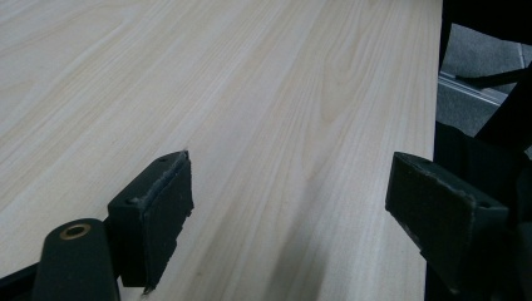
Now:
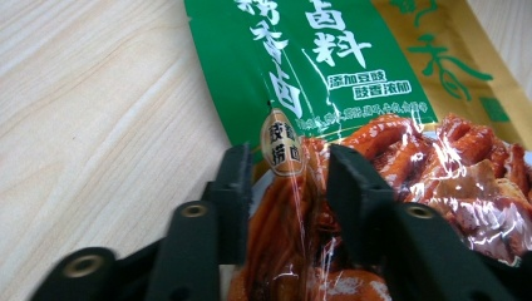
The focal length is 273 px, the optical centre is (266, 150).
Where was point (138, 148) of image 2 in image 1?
[90, 72]
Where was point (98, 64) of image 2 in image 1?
[60, 26]
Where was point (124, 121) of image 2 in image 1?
[80, 57]
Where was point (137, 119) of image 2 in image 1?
[90, 57]
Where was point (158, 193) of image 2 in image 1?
[105, 95]
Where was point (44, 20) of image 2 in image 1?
out of view
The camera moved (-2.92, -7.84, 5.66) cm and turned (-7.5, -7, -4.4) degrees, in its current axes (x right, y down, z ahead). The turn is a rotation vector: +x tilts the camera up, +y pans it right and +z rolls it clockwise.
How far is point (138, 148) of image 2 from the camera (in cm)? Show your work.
Same point in image 1: (90, 72)
Lens distortion: small
Corrected for the turn = (90, 72) rotated by (7.5, 7, 4.4) degrees = (134, 26)
Disparity in y = 26 − 148 = -122 px
Pixels from centre = 26 − 150 = -124 px
Depth = (focal length × move down − pixels from centre × move ahead) / disparity = (273 × (-7.84) − (-124) × 5.66) / (-122) = (-2140.32 − (-701.84)) / (-122) = -1438.48 / (-122) = 11.8 cm
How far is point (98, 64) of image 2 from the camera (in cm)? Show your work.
Same point in image 1: (60, 26)
Lens distortion: small
Corrected for the turn = (60, 26) rotated by (7.5, 7, 4.4) degrees = (107, -22)
Disparity in y = -22 − 64 = -86 px
Pixels from centre = -22 − 150 = -172 px
Depth = (focal length × move down − pixels from centre × move ahead) / disparity = (273 × (-7.84) − (-172) × 5.66) / (-86) = (-2140.32 − (-973.52)) / (-86) = -1166.8 / (-86) = 13.6 cm
